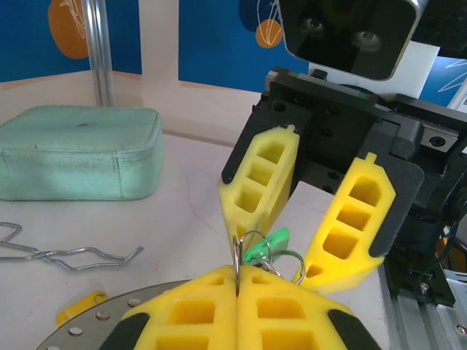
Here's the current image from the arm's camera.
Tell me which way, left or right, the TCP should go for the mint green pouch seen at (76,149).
Left.

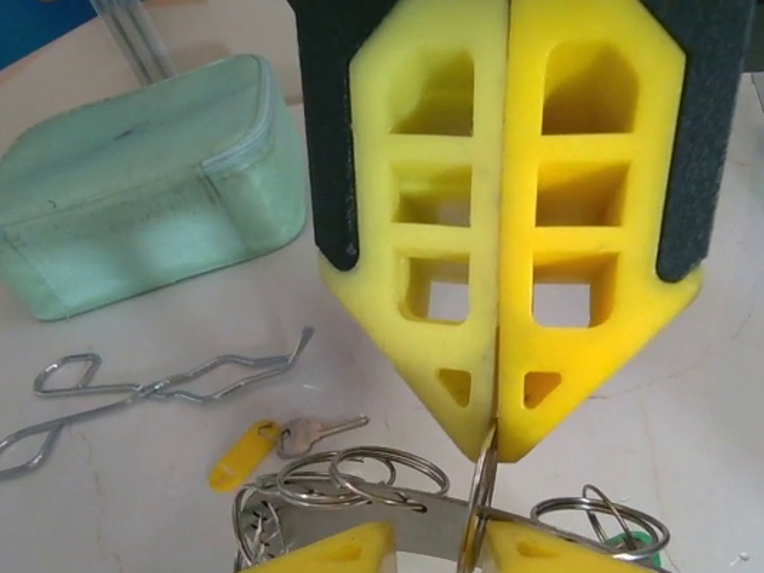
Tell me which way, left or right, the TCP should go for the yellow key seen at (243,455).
Left.

